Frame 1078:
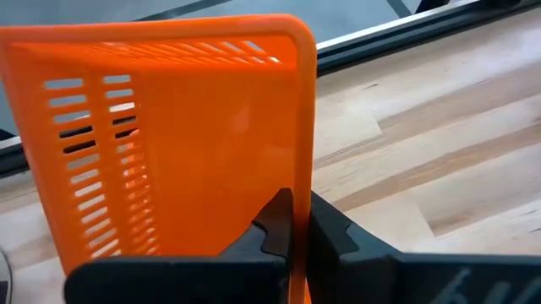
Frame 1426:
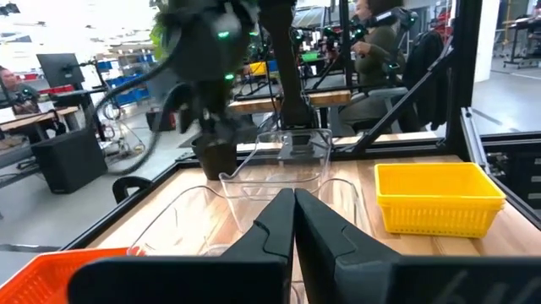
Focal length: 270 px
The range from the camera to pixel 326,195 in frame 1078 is 10 inches.
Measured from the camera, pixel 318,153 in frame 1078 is 11 inches away.
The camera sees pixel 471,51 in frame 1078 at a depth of 12 inches.
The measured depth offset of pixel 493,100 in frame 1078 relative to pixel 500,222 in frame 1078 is 2 inches.
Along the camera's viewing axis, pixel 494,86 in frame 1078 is 11 inches out.
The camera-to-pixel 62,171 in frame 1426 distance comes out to 126 inches.
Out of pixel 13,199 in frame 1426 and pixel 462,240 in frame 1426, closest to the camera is pixel 462,240 in frame 1426.
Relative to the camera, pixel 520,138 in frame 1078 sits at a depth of 10 inches.
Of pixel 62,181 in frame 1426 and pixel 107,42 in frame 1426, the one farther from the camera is pixel 107,42 in frame 1426.
